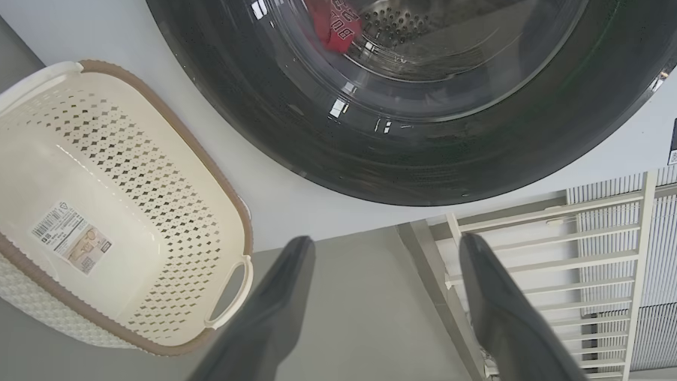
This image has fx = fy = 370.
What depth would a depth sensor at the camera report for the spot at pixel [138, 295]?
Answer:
54 centimeters
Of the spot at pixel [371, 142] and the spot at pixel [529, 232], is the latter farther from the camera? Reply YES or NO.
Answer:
YES
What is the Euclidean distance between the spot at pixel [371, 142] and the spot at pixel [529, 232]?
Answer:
165 centimeters
